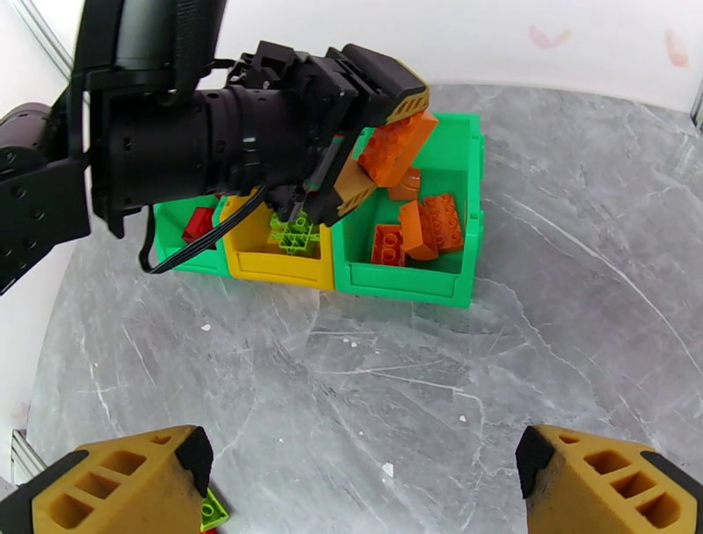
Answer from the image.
Which is nearer to the fingertips of the gripper, the yellow container at x=264, y=261 or the red lego at x=197, y=224?
The yellow container
